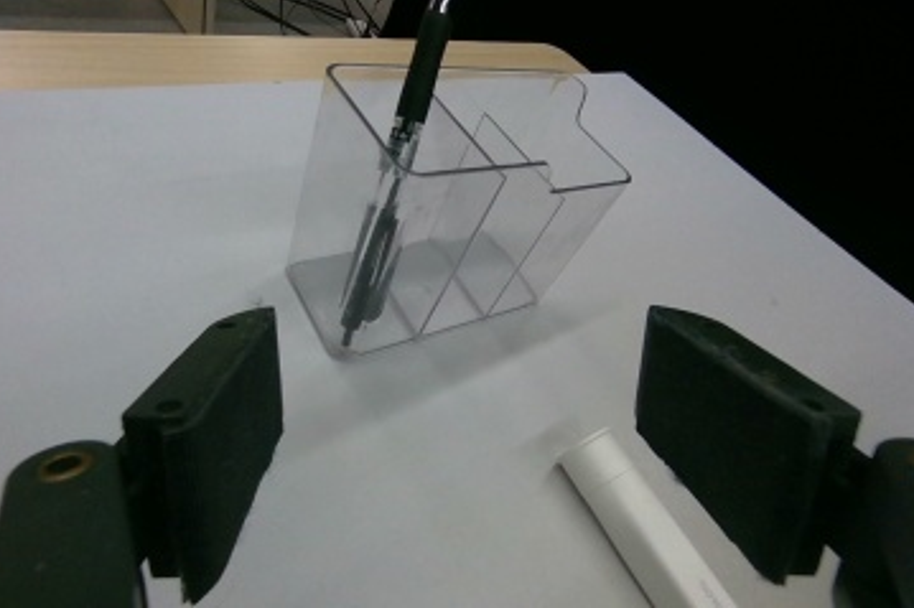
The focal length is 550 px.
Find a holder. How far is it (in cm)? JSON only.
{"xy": [513, 181], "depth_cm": 19.3}
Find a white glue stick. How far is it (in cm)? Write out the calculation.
Pixel: (673, 576)
Edge pixels: (619, 550), (669, 514)
Apparent size = sqrt((669 - 619)^2 + (550 - 514)^2) = 62 px
True size ≈ 2.3 cm
Distance = focal length * true size / apparent size = 550 * 2.3 / 62 = 20.4 cm
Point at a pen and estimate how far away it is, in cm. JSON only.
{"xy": [378, 248], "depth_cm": 18.8}
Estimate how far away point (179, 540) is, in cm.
6.8
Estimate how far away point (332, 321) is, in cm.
22.7
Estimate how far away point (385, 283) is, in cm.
20.5
